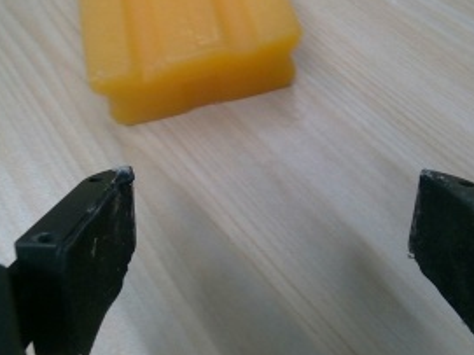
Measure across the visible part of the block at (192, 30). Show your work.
Actual size: about 7.1 cm
Edges: (83, 39), (299, 23)
Size in pixels = sqrt((299 - 83)^2 + (39 - 23)^2) = 217 px
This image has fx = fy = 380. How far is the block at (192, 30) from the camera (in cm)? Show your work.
Distance from the camera = focal length * actual size / size in pixels = 380 * 7.1 / 217 = 12.4 cm
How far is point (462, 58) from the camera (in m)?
0.147
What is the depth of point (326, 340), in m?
0.113
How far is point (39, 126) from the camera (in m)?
0.154
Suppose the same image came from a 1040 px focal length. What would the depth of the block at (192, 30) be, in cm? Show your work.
Distance from the camera = focal length * actual size / size in pixels = 1040 * 7.1 / 217 = 34.0 cm
